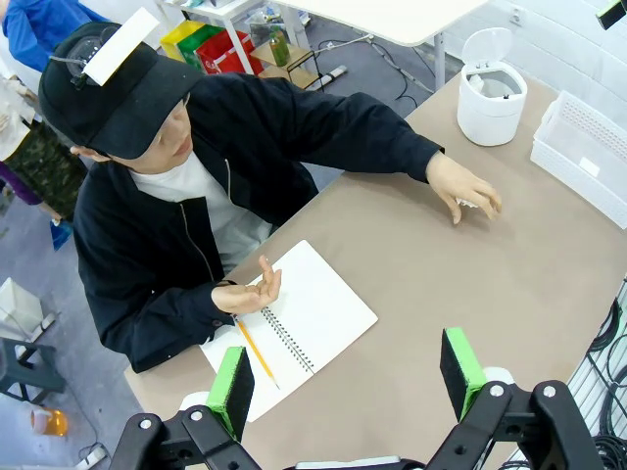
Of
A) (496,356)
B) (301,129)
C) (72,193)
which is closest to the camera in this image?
(496,356)

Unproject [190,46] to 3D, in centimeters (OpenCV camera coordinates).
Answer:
(-86.4, -136.8, 215.8)

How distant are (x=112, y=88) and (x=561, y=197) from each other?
0.777m

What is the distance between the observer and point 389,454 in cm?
47.3

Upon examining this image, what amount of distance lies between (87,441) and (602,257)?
7.267 feet

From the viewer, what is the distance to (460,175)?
0.562 metres

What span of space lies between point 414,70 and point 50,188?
2.282m

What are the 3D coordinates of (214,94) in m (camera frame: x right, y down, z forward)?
(-0.177, -0.261, 0.587)

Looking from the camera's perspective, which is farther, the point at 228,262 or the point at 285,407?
the point at 228,262

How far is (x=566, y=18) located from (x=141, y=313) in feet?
6.418

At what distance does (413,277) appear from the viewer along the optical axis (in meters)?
0.597

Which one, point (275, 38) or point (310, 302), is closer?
point (310, 302)

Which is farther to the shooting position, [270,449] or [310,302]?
[310,302]

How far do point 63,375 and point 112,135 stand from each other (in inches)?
78.12

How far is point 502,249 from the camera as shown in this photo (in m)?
0.581

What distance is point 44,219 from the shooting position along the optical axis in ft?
7.331

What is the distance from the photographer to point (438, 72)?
1.260 m

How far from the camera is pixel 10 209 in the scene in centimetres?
247.2

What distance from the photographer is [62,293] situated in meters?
1.859

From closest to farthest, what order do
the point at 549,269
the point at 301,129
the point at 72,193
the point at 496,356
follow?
the point at 496,356, the point at 549,269, the point at 301,129, the point at 72,193

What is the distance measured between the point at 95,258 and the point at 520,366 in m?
0.749

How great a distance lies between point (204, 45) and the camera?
203.6 cm

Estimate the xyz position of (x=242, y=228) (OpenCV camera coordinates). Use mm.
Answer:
(-163, -26, 816)
